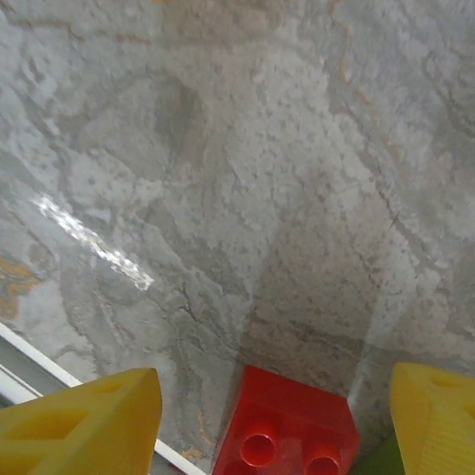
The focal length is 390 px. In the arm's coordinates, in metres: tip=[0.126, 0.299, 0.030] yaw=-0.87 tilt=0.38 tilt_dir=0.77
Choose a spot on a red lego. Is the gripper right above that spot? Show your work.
Red lego: at (287, 430)
Spot straight below the gripper: (277, 356)
Gap right in the image ≈ 0.003 m
Gap up in the image ≈ -0.012 m
Image right, in the arm's axes = (cos(yaw), sin(yaw)) = (cos(-0.87), sin(-0.87)) = (0.645, -0.764)
Image up, in the arm's axes = (-sin(yaw), cos(yaw)) = (0.764, 0.645)
Move = gap right * image right + gap up * image up = 0.003 * (0.645, -0.764) + (-0.012) * (0.764, 0.645) = (-0.007, -0.010) m
Goal = tip + move = (0.126, 0.299) + (-0.007, -0.010) = (0.119, 0.289) m
Length of the move = sqrt((-0.007)^2 + (-0.010)^2) = 0.012 m
Lined up (within 0.02 m)? 0.012 < 0.02, so yes
